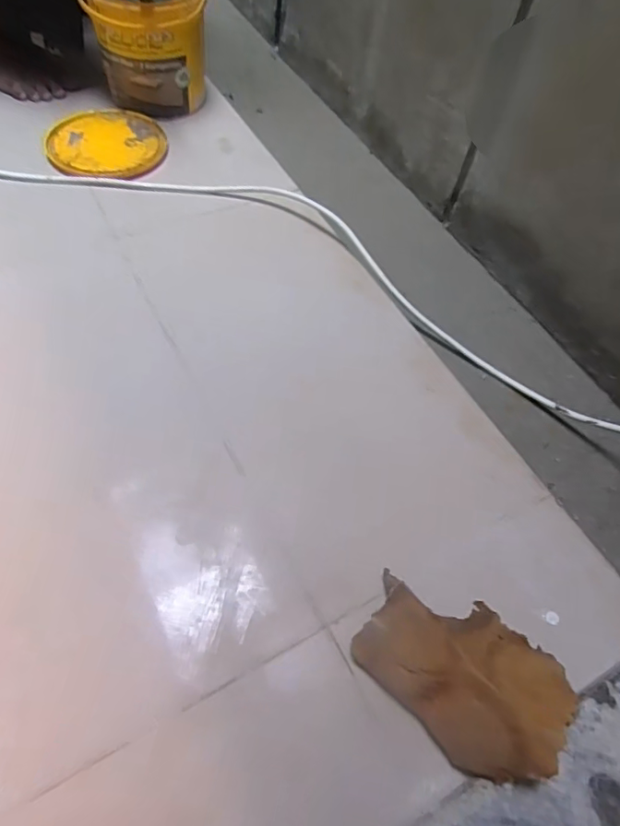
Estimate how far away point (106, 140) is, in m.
0.869
